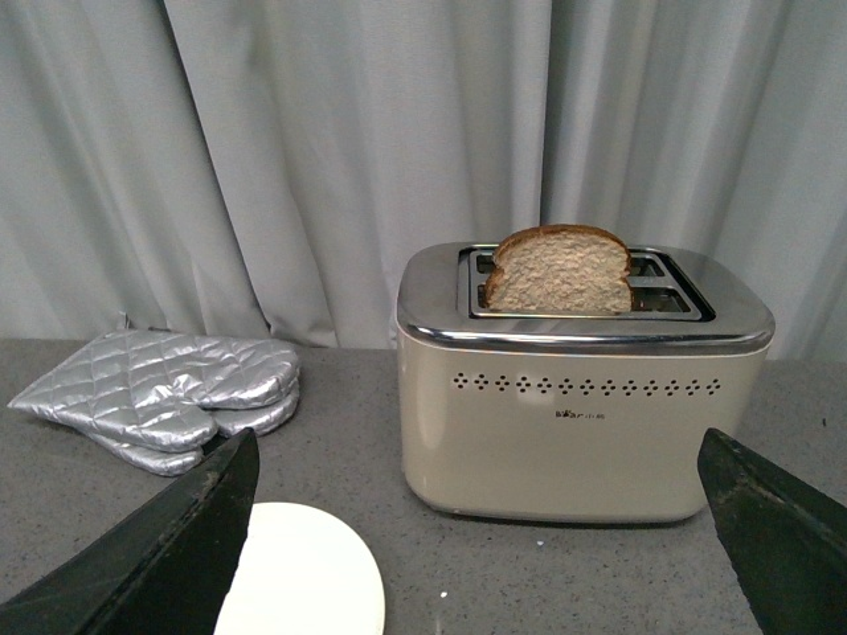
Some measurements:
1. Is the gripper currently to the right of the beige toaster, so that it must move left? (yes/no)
no
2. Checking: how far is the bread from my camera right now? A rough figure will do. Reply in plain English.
Along the camera's viewing axis, the bread is 34 cm out.
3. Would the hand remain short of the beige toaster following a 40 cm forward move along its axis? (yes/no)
no
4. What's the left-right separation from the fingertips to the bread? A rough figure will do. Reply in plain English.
I need to move sideways to line up with the bread, and the move is 8 cm to the right.
